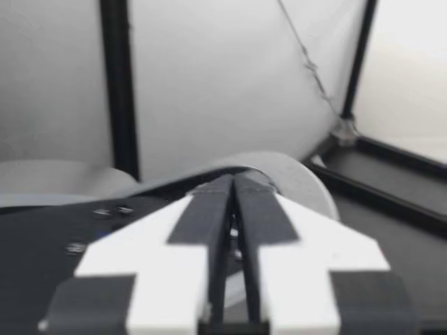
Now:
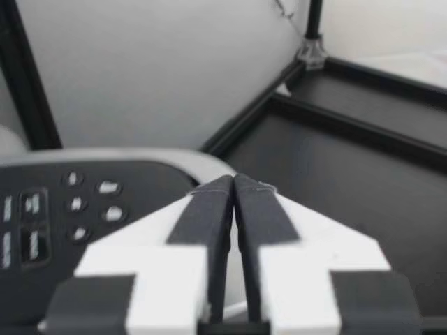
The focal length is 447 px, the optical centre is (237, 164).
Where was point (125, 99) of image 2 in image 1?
[190, 153]
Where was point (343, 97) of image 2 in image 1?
[373, 173]
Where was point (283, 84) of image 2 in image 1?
[318, 157]
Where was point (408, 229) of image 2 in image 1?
[431, 299]
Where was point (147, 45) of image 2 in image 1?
[215, 110]
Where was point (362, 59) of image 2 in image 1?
[390, 141]
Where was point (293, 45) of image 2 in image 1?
[329, 122]
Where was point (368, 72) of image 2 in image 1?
[396, 153]
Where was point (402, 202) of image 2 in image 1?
[426, 273]
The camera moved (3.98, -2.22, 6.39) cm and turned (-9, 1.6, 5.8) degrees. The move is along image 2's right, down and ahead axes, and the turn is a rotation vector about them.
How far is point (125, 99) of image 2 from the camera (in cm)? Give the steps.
Match in image 1: (190, 153)
Lens distortion: small
Without the rotation = (190, 153) rotated by (9, -1.6, -5.8) degrees = (172, 87)
Disparity in x = 172 - 125 = 47 px
Pixels from centre = 172 - 237 = -65 px
Depth = (focal length × move right - pixels from centre × move ahead) / disparity = (447 × 3.98 - (-65) × 6.39) / 47 = (1779.06 - (-415.35)) / 47 = 2194.41 / 47 = 46.7 cm
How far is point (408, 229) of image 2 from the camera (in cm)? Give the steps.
Match in image 1: (431, 299)
Lens distortion: small
Without the rotation = (431, 299) rotated by (9, -1.6, -5.8) degrees = (419, 206)
Disparity in y = 206 - 229 = -23 px
Pixels from centre = 206 - 164 = 42 px
Depth = (focal length × move down - pixels from centre × move ahead) / disparity = (447 × (-2.22) - 42 × 6.39) / (-23) = (-992.34 - 268.38) / (-23) = -1260.72 / (-23) = 54.8 cm
